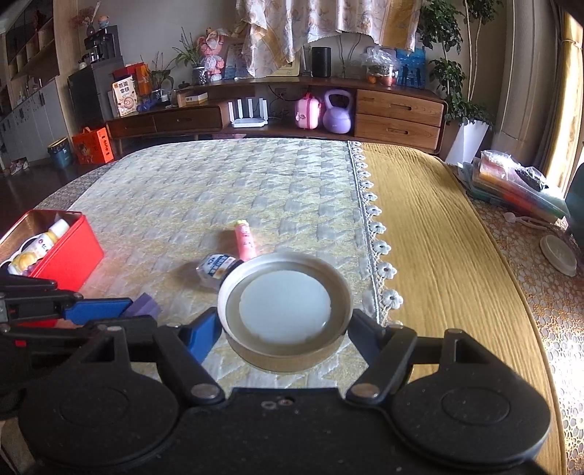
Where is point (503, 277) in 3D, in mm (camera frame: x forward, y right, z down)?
(237, 247, 32)

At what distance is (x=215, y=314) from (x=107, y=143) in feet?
7.874

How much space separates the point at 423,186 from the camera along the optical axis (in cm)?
38.1

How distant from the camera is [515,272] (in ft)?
0.793

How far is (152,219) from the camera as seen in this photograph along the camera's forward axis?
0.337 metres

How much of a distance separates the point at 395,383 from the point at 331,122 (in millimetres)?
1578

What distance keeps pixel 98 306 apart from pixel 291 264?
0.134 m

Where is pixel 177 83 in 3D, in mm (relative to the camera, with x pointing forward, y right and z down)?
(1737, -867, -1309)

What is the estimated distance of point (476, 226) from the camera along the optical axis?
30.3 cm

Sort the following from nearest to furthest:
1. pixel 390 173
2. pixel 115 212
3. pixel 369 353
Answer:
1. pixel 369 353
2. pixel 115 212
3. pixel 390 173

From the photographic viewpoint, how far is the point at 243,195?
14.47 inches

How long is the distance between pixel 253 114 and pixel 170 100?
2.266ft

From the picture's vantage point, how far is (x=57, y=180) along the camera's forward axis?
5.855ft

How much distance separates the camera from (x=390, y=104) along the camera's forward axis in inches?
49.04

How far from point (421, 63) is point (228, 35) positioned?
126.5 cm

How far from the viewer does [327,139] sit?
58.46 inches

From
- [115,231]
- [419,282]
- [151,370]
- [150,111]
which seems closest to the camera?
[151,370]

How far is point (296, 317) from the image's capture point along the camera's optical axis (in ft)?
0.430

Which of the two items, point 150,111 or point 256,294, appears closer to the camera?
point 256,294

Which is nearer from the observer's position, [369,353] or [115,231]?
[369,353]

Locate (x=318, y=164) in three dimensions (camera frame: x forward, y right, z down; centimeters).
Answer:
(43.3, 5.3, -13.9)

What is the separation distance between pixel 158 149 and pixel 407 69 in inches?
62.27

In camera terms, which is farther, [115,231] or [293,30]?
[293,30]
